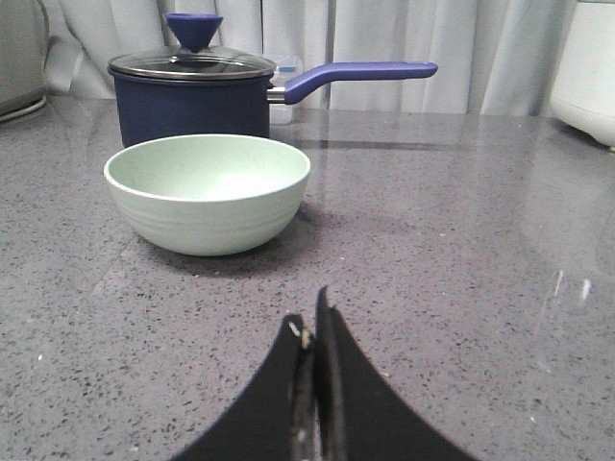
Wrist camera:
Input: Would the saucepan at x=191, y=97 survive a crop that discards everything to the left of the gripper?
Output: No.
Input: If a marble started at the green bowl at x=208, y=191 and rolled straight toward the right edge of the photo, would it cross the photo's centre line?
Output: Yes.
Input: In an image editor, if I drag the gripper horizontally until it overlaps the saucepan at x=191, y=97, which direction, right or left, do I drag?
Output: Left.
